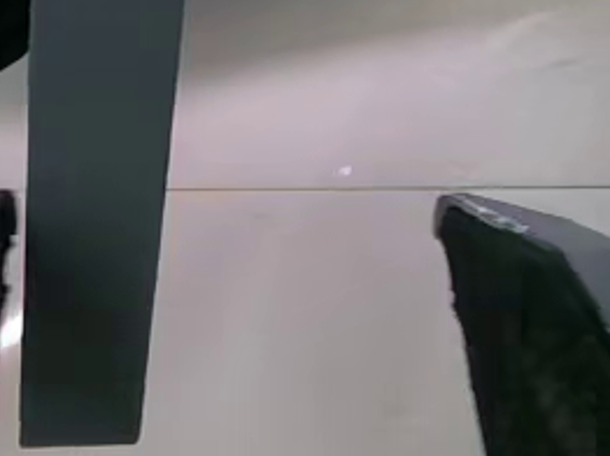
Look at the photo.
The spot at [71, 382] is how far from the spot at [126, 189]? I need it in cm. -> 2.7
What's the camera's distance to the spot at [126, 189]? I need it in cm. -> 10.2
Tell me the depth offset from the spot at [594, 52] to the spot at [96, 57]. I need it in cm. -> -24.4
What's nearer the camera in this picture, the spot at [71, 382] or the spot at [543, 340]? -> spot at [543, 340]
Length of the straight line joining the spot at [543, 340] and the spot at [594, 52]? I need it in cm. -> 28.0
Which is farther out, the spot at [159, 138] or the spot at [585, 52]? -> spot at [585, 52]
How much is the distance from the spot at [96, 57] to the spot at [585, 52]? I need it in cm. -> 27.7
